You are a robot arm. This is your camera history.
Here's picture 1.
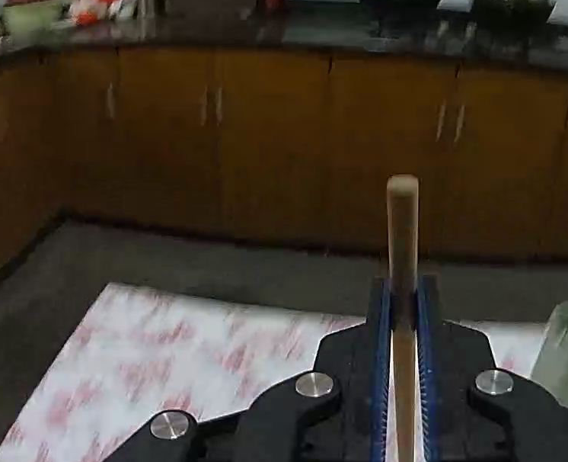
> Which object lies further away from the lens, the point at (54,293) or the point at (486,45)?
the point at (54,293)
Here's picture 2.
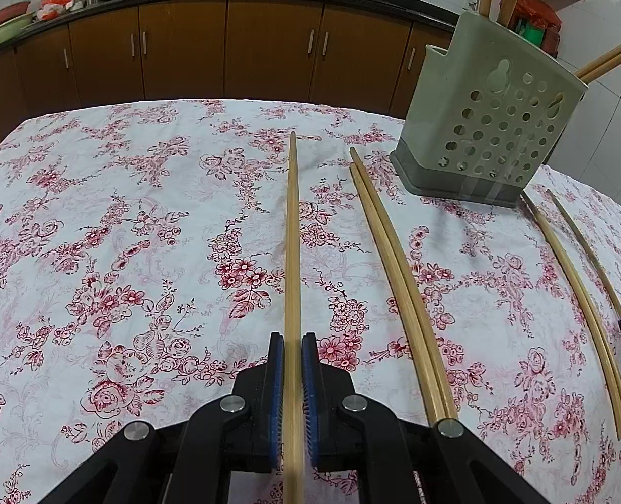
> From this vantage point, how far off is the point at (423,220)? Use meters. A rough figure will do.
around 0.2 meters
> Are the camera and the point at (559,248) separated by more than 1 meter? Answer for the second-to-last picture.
yes
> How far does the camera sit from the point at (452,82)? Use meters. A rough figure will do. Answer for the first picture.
around 1.3 meters
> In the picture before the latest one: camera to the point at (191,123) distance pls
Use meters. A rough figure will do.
around 1.6 meters
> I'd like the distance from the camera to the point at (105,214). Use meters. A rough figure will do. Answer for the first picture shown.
around 1.9 meters
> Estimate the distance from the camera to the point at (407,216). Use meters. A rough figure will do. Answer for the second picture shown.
around 0.2 meters
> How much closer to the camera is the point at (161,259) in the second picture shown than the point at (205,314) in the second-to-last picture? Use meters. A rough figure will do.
0.4 meters
